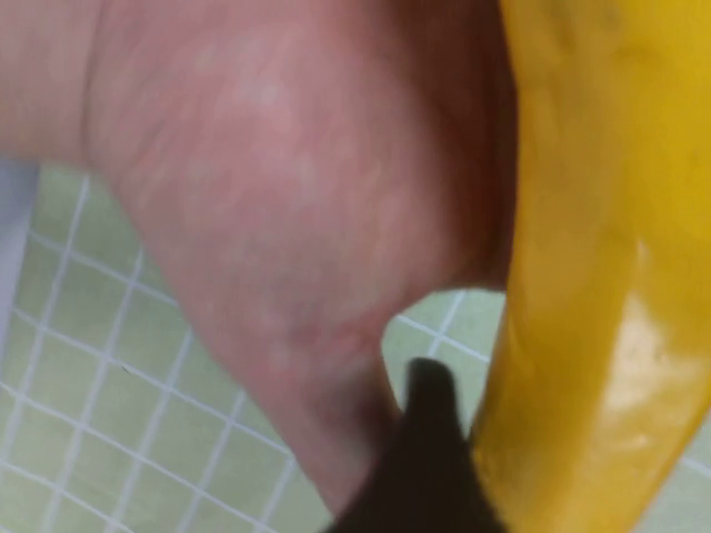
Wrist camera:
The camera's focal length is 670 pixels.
### quick q: the spot at pixel (253, 488) farther from cam than the spot at pixel (322, 176)?
Yes

### Does the gap between the lens and the palm seen at (277, 189) exceed 5 centimetres?
Yes

### Give me the range from the camera to the spot at pixel (438, 372). Answer in centimeters.
11.1 centimetres

### The spot at pixel (432, 448) — depth? Answer in centimeters.
8.3 centimetres

### Depth estimate for the spot at pixel (283, 360), please. Answer in centimeters.
11.1 centimetres

